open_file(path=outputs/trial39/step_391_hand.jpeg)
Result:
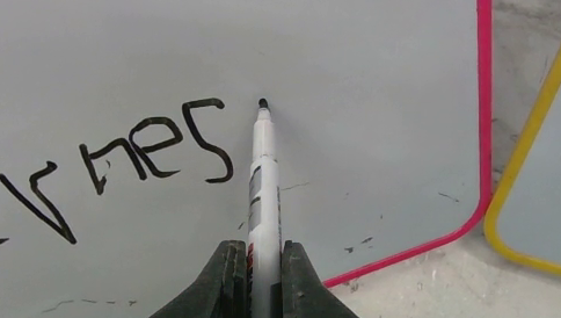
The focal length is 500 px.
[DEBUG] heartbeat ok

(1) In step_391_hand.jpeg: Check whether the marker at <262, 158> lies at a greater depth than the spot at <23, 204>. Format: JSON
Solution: {"value": false}
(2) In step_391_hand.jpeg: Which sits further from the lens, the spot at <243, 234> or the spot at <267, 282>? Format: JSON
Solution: {"value": "spot at <243, 234>"}
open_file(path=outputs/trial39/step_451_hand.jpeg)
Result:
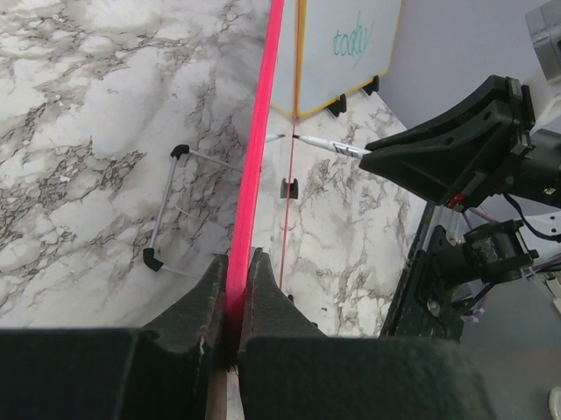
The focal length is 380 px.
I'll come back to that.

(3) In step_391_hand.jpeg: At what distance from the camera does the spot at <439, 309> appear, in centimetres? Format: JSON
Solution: {"value_cm": 28.2}
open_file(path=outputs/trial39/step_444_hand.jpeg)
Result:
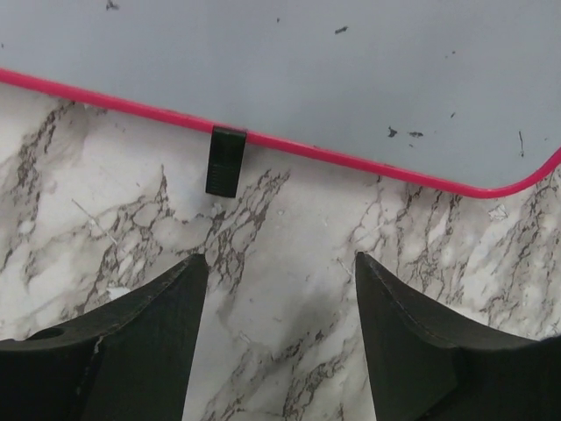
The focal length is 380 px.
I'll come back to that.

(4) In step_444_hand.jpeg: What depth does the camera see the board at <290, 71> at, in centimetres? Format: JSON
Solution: {"value_cm": 13.7}
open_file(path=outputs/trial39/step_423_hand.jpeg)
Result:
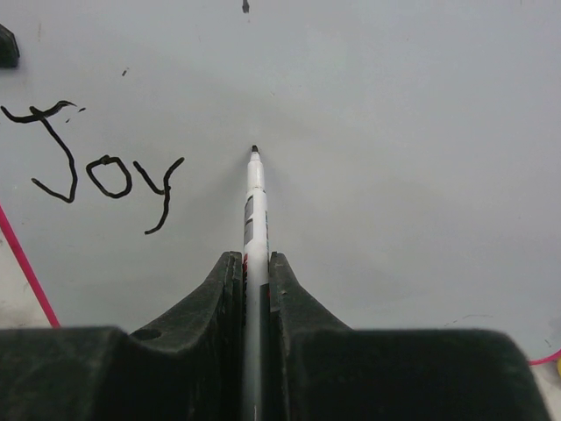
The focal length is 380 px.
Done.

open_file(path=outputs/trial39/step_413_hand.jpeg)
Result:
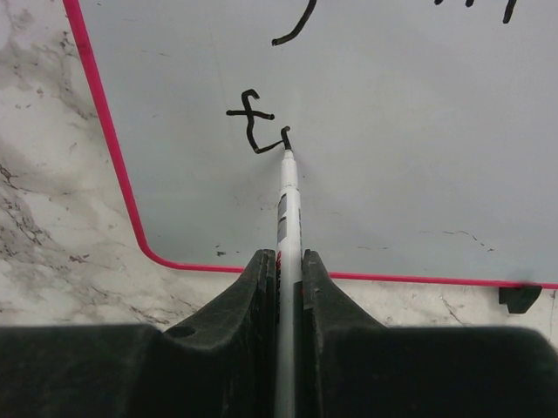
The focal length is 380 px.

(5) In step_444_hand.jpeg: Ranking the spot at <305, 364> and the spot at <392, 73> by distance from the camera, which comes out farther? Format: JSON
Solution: {"value": "spot at <305, 364>"}
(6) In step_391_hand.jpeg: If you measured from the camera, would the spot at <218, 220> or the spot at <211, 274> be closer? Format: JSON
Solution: {"value": "spot at <211, 274>"}
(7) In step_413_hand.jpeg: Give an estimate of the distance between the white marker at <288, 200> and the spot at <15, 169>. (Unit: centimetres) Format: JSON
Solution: {"value_cm": 25.3}
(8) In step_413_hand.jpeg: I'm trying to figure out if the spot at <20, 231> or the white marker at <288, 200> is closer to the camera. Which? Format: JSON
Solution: {"value": "white marker at <288, 200>"}
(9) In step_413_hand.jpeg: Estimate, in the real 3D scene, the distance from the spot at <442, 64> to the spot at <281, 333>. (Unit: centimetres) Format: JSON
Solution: {"value_cm": 13.2}
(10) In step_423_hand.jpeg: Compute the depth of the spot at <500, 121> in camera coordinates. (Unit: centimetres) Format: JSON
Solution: {"value_cm": 20.0}
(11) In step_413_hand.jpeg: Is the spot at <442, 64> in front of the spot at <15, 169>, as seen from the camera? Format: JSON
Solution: {"value": true}
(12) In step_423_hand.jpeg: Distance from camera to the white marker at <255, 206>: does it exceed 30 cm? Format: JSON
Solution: {"value": false}
